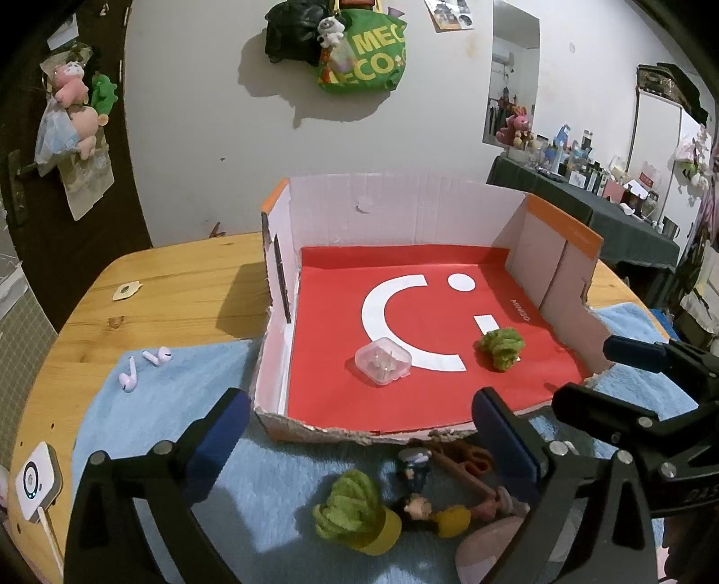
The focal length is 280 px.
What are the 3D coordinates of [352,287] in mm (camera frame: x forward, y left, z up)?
(285, 8, 24)

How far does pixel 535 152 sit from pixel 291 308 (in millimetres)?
1352

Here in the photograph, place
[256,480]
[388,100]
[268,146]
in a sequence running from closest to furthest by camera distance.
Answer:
[256,480]
[388,100]
[268,146]

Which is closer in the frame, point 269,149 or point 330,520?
point 330,520

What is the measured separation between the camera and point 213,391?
18.6 centimetres

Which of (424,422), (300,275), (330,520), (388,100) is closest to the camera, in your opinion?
(330,520)

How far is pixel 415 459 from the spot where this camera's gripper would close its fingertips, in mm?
65

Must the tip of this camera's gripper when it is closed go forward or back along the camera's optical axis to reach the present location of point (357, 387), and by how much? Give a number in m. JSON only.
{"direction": "forward", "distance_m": 0.061}

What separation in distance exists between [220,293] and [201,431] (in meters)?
0.249

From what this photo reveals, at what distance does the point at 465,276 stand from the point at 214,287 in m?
0.297

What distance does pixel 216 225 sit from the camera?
1228mm

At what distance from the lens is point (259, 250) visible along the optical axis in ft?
1.192

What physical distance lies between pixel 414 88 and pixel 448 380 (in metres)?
1.232

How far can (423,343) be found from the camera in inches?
8.98

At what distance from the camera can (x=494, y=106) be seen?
93.1 centimetres

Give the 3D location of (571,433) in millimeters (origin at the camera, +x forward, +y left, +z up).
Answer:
(156, -169, -98)

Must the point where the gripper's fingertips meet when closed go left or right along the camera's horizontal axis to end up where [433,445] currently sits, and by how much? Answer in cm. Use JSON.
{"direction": "right", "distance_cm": 4.6}

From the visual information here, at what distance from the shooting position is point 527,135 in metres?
0.943

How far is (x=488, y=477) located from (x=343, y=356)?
14.1 centimetres

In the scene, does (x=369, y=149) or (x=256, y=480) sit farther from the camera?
(x=369, y=149)

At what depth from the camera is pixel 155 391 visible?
0.178m

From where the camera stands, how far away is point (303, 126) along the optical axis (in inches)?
38.30

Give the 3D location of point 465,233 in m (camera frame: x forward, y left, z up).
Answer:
(0.299, -0.124, 0.091)

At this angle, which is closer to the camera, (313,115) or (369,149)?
(313,115)

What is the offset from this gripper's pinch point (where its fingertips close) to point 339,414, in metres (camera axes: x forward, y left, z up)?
(0.044, 0.013, -0.034)

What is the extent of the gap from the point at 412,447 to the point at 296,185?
24.6cm

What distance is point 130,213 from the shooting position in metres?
0.976
